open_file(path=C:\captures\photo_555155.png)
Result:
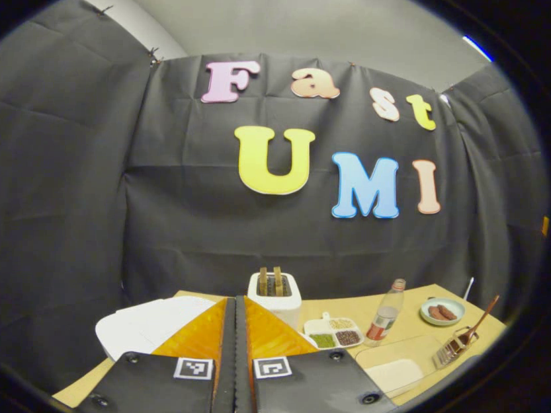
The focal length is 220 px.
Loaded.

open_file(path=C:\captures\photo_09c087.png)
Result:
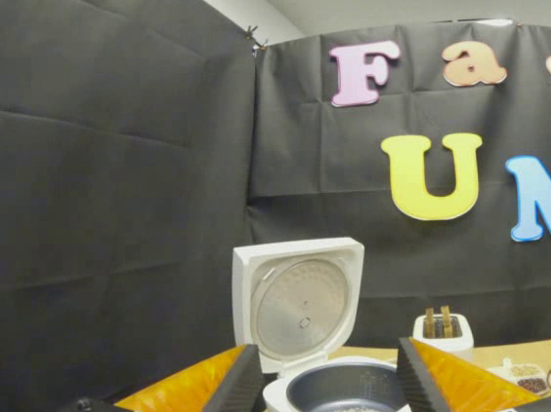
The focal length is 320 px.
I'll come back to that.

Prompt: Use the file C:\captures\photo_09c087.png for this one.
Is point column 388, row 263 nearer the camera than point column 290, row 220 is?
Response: yes

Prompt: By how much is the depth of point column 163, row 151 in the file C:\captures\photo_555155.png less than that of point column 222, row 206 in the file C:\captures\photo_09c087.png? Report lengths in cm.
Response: 28.0

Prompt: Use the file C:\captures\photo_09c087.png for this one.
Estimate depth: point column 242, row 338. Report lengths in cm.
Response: 46.5

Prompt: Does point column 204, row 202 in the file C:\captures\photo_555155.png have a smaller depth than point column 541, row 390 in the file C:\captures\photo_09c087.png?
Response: no

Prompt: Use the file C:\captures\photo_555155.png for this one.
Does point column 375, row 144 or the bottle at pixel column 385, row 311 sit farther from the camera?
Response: point column 375, row 144

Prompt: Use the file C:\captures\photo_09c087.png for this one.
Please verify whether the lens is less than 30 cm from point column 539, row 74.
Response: no

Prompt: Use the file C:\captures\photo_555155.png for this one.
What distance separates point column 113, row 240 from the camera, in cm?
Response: 72.3

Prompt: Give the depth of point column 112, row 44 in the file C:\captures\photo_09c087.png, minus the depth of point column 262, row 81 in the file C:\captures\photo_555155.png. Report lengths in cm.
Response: -19.4

